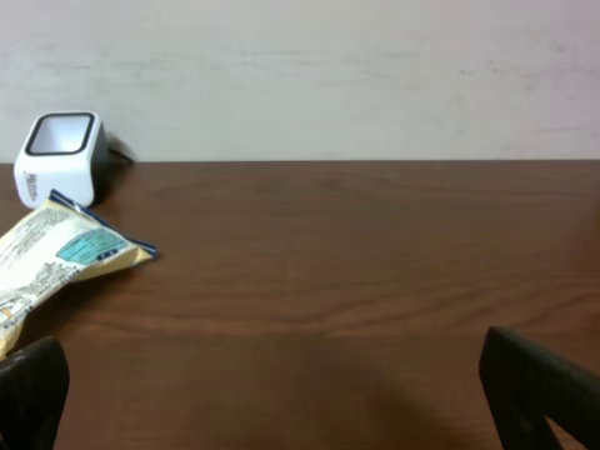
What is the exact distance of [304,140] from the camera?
598 mm

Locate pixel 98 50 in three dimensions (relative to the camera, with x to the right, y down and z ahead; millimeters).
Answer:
(-265, -229, 508)

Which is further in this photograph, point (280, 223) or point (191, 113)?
point (191, 113)

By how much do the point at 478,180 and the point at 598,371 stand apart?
31.6 cm

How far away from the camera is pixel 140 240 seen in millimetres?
422

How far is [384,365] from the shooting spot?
0.298 metres

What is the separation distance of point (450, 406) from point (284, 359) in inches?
4.51

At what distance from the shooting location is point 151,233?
43.5cm

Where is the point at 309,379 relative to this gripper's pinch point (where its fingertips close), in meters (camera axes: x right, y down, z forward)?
(0.014, 0.074, 0.191)

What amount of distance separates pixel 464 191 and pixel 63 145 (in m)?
0.506

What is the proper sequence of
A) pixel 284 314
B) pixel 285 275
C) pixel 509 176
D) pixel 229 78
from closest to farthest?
pixel 284 314
pixel 285 275
pixel 229 78
pixel 509 176

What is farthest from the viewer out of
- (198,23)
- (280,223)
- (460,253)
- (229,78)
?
(229,78)

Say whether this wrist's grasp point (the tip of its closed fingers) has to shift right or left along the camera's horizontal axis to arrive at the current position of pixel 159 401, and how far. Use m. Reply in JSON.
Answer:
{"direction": "left", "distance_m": 0.086}

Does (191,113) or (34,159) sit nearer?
(34,159)

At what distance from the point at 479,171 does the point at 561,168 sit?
5.05 inches

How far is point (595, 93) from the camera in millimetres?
599

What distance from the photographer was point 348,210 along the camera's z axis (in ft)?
1.603

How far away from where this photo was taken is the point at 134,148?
1.910ft

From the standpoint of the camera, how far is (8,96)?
1.722 ft

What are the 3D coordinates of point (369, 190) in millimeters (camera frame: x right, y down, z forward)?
(88, -45, 536)

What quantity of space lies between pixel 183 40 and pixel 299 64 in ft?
0.509

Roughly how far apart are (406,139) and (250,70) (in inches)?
9.73

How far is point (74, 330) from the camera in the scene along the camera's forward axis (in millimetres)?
311

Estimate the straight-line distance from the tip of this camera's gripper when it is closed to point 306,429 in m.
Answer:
0.185

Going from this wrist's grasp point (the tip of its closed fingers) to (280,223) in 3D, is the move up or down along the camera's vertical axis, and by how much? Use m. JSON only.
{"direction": "up", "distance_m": 0.037}

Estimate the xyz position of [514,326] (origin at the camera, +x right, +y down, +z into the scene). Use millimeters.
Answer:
(170, 81, 338)

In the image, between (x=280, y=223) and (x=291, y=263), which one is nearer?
(x=291, y=263)
